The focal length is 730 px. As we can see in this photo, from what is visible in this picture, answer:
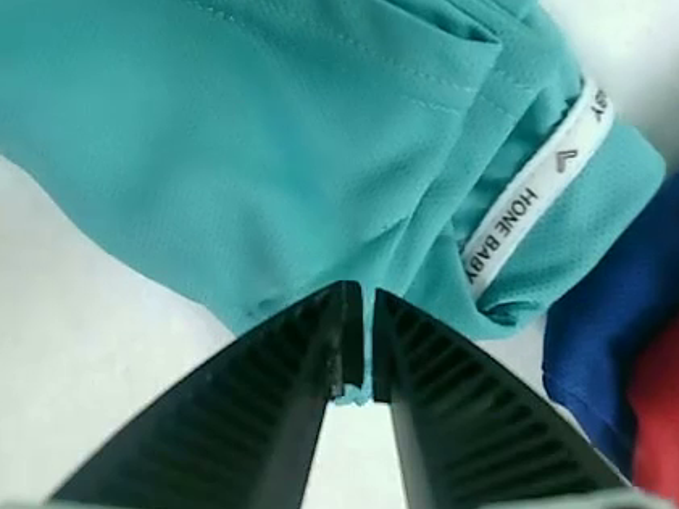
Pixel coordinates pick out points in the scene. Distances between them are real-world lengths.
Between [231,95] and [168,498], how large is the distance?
0.097 metres

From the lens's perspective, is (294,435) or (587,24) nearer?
(294,435)

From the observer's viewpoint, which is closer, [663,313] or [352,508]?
[663,313]

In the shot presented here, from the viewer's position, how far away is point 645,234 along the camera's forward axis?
17.4cm

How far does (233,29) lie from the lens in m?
0.159

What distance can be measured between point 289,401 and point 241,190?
71 mm

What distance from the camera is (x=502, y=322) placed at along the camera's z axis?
0.171m

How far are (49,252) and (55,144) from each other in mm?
32

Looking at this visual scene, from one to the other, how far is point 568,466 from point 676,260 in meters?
0.101

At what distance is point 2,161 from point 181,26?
0.054 metres

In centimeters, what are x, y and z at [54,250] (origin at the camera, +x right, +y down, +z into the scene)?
(-6.8, -0.1, 18.3)

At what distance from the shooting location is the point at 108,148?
0.162 meters

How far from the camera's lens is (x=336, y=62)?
15.8 cm

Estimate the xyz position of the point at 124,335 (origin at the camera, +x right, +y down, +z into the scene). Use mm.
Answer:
(-54, 20, 191)

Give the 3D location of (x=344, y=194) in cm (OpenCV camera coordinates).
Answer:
(0.1, -1.4, 16.3)

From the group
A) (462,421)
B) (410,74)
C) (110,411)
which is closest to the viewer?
(462,421)

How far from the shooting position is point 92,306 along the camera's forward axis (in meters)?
0.188

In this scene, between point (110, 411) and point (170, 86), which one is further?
point (110, 411)

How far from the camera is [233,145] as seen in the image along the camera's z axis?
162 millimetres

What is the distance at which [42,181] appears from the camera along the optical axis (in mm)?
171

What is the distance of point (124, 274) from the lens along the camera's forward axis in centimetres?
18.6

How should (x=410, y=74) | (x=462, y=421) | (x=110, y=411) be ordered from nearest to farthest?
(x=462, y=421), (x=410, y=74), (x=110, y=411)

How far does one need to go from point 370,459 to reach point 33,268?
0.333ft
